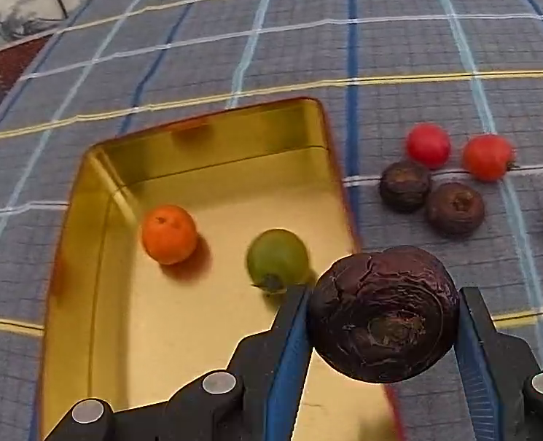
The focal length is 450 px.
What is the depth value of the spot at pixel (145, 303)?
Answer:
around 28.0cm
Under 5cm from the camera, the spot at pixel (192, 398)? (Y/N)
Answer:
N
How far is the spot at pixel (350, 329) from where the picture was taken?
Answer:
around 10.4cm
Which is closer to where the photo was taken from, the spot at pixel (247, 132) or the spot at pixel (8, 48)?
Answer:
the spot at pixel (247, 132)
Is the spot at pixel (418, 94) nearer the camera than the spot at pixel (380, 354), or is it the reverse?
Answer:
the spot at pixel (380, 354)
